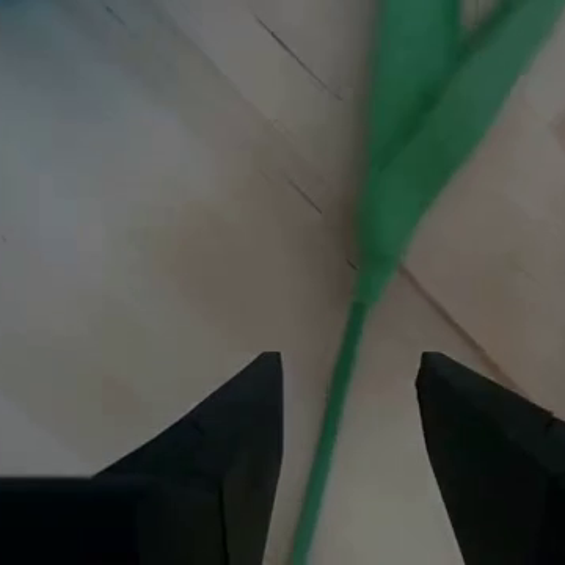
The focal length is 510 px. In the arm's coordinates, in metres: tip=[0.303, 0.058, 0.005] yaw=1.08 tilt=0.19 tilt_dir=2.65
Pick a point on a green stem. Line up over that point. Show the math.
Green stem: pixel (342, 377)
Spot straight below the gripper: (353, 353)
Offset right in the picture ≈ -0.003 m
Offset up in the picture ≈ -0.006 m
Picture right, in the arm's axes = (cos(yaw), sin(yaw)) = (cos(1.08), sin(1.08)) = (0.471, 0.882)
Picture up, in the arm's axes = (-sin(yaw), cos(yaw)) = (-0.882, 0.471)
Move = offset right × picture right + offset up × picture up = -0.003 × (0.471, 0.882) + (-0.006) × (-0.882, 0.471) = (0.004, -0.005) m
Goal = tip + move = (0.303, 0.058) + (0.004, -0.005) = (0.307, 0.053) m
Length of the move = √(0.004² + (-0.005)²) = 0.006 m
Lined up before moving (within 0.02 m)? 0.006 < 0.02, so yes
